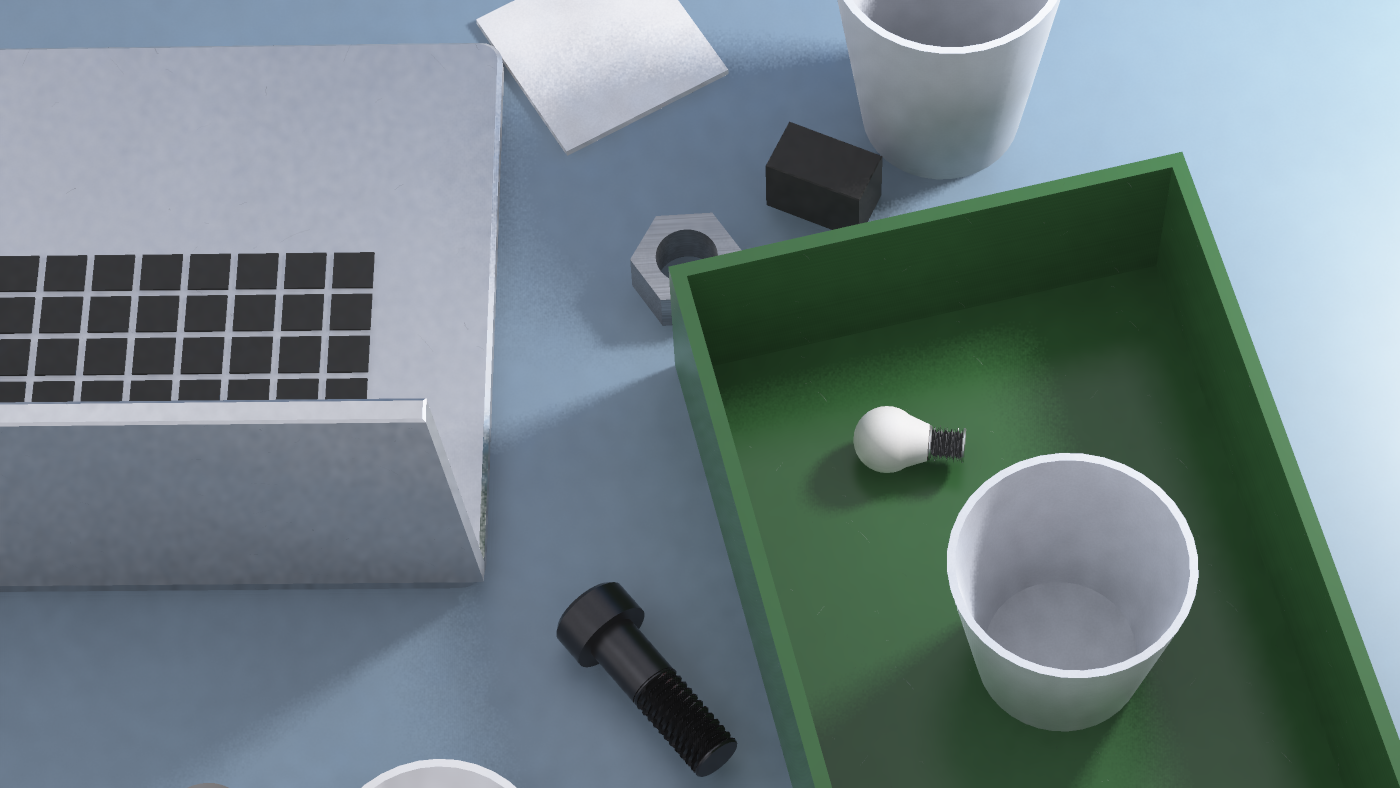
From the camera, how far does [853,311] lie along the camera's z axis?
4.616 feet

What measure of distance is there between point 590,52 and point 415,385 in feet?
0.567

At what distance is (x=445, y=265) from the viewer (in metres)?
1.432

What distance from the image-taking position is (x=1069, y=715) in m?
1.316

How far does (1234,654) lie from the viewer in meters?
1.351

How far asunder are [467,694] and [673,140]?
0.256 m

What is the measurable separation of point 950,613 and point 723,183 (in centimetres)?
21.1

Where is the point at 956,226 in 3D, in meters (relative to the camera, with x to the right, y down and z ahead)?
(0.097, -0.063, 1.370)

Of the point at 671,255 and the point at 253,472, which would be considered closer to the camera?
the point at 253,472

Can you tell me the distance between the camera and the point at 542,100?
4.852 feet

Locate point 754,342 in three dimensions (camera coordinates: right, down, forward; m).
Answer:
(0.021, -0.020, 1.409)

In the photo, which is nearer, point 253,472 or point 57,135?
point 253,472

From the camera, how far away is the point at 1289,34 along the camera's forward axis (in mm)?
1489

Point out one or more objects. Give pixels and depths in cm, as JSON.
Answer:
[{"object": "tile", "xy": [600, 61], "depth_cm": 148.7}, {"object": "bulb", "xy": [902, 440], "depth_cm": 137.3}]

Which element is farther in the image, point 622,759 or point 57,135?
point 57,135

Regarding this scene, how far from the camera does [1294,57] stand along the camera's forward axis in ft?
4.866

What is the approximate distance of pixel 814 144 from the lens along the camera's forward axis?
4.703 ft

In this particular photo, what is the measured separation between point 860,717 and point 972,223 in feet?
0.627
